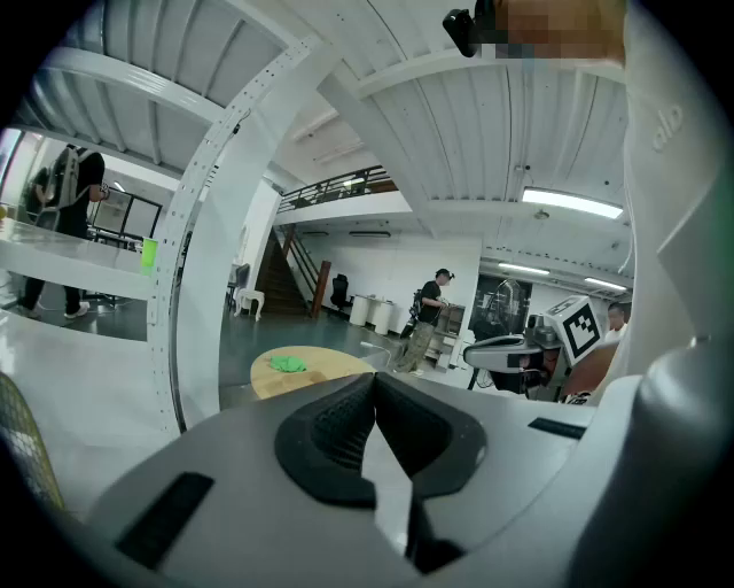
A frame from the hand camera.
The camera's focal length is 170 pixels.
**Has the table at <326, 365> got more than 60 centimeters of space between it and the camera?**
Yes

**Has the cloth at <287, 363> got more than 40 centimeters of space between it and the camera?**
Yes

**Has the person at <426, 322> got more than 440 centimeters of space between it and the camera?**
No

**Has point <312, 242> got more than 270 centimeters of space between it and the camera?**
Yes

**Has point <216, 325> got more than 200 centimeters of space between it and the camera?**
No

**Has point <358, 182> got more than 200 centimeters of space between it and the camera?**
Yes

